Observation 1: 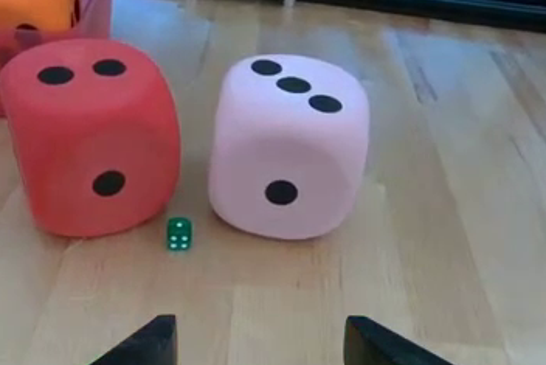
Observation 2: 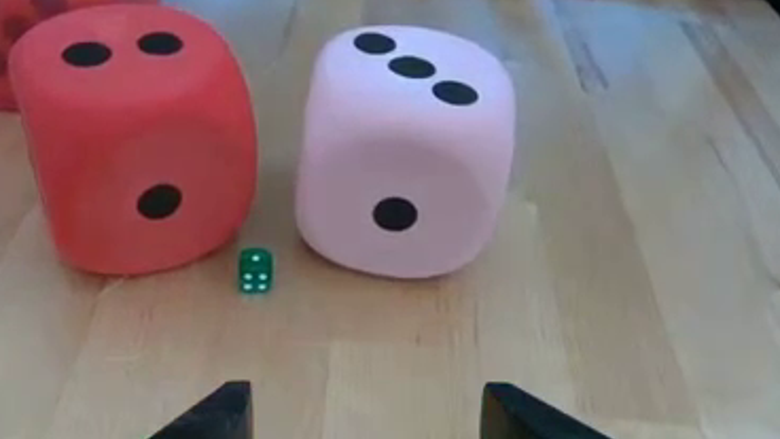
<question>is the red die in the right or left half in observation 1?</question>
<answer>Left</answer>
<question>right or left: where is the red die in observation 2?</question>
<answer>Left</answer>
